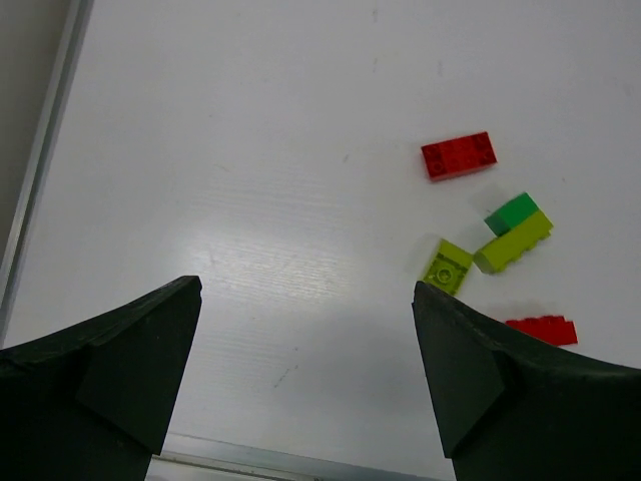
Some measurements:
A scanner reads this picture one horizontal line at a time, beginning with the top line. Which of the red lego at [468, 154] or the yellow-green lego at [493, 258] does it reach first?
the red lego

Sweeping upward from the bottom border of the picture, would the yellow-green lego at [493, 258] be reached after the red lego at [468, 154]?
no

